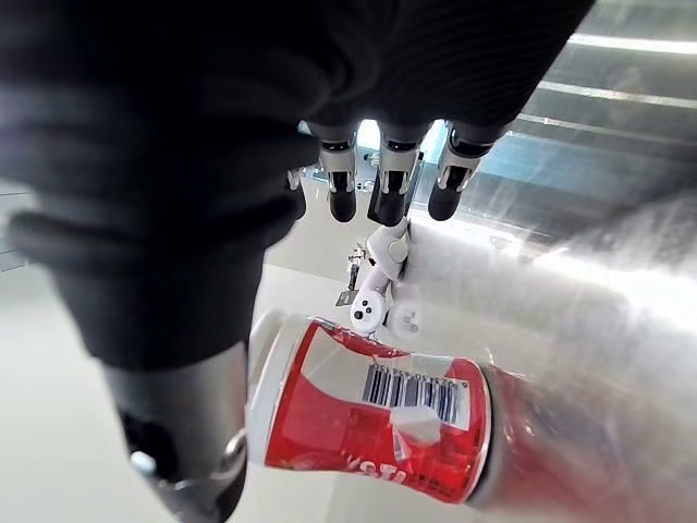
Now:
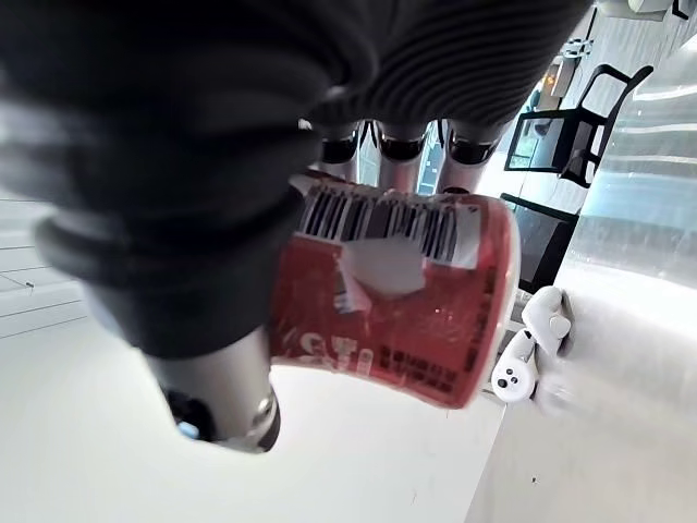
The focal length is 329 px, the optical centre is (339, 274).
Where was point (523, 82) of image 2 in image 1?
on the gripper
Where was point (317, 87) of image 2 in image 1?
on the gripper
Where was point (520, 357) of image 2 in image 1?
[374, 291]
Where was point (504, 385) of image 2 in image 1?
[360, 319]
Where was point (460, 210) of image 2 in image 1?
moved
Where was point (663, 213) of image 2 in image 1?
hidden
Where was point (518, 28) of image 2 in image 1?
on the gripper
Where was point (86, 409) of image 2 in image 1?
out of view
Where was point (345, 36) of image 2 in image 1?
on the gripper
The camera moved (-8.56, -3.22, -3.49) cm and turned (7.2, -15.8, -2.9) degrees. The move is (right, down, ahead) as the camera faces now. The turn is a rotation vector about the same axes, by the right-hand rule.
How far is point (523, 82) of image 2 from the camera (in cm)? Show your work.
Same point in image 1: it moves with the camera, so can't triangulate
Estimated depth ≈ 7.7 cm
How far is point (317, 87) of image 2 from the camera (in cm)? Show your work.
Same point in image 1: it moves with the camera, so can't triangulate
Estimated depth ≈ 5.6 cm
